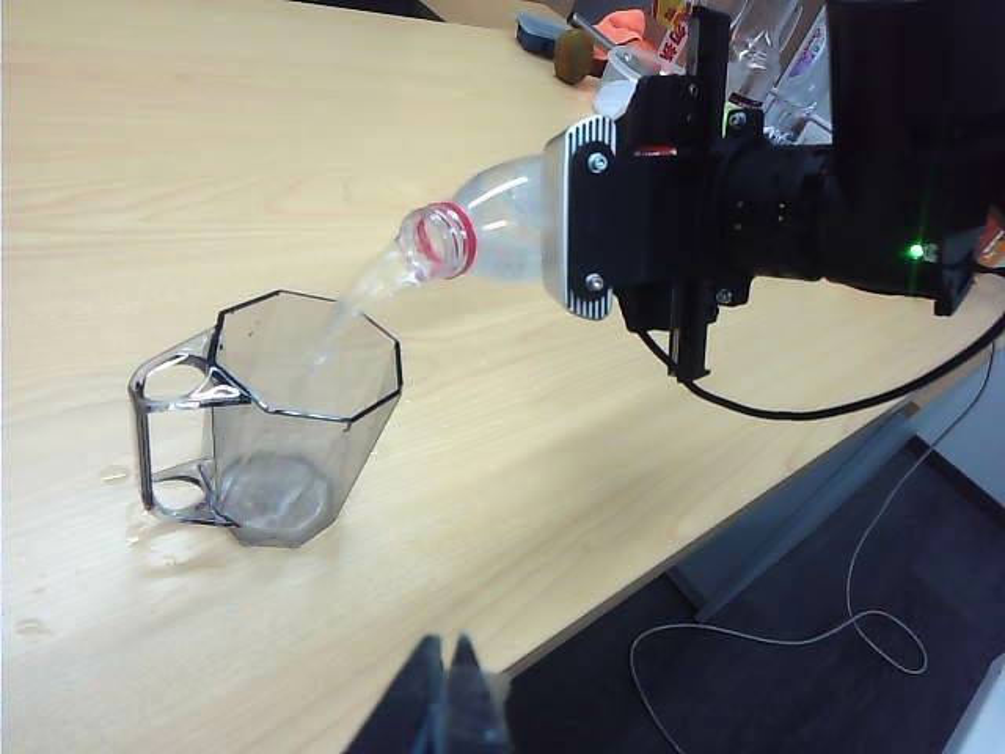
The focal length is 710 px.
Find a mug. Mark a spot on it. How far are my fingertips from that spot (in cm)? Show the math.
Where the fingertips would meet: pixel (446, 664), depth ≈ 9.5 cm
Mug: pixel (299, 388), depth ≈ 34.2 cm
Ahead = object depth - fingertip depth = 34.2 - 9.5 = 24.7 cm
Right of the fingertips ≈ -9.5 cm
Down from the fingertips ≈ -3.3 cm
Distance = √(ahead² + right² + down²) = √(24.7² + (-9.5)² + (-3.3)²) = 26.7 cm
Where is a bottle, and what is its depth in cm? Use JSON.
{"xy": [796, 113], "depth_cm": 109.3}
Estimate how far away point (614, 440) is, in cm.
49.7
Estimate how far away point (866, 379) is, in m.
0.71
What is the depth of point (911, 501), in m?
2.07
